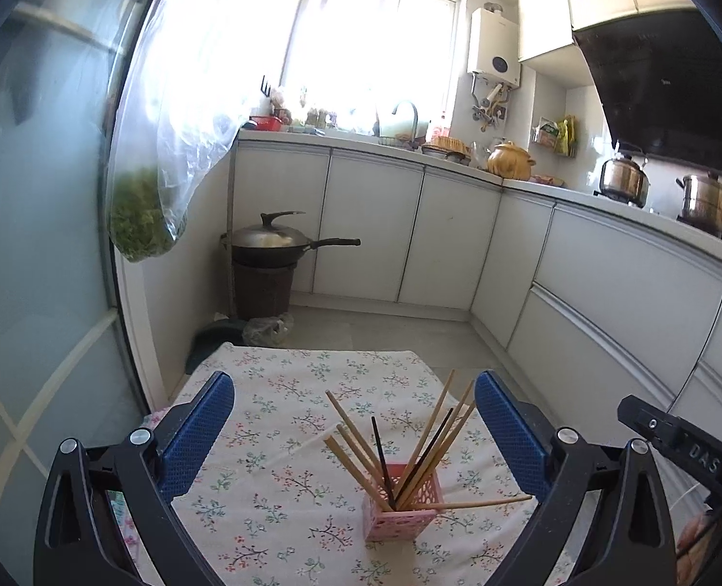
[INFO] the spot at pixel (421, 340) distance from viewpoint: 51.5 in
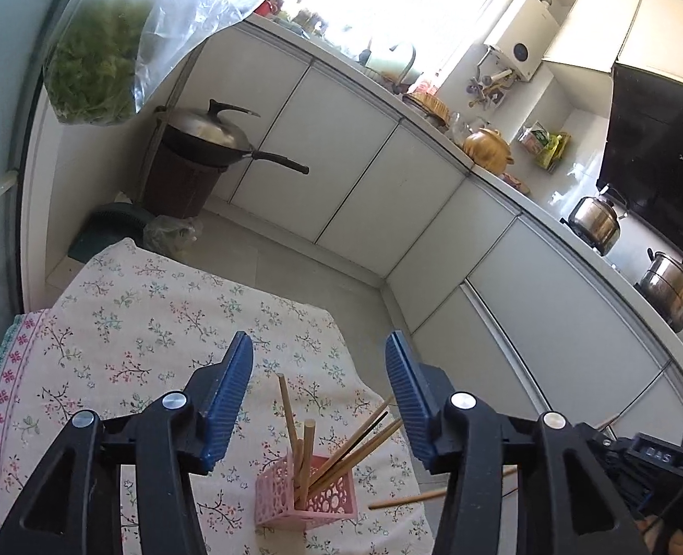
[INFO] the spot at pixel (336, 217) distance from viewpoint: 52.3 in
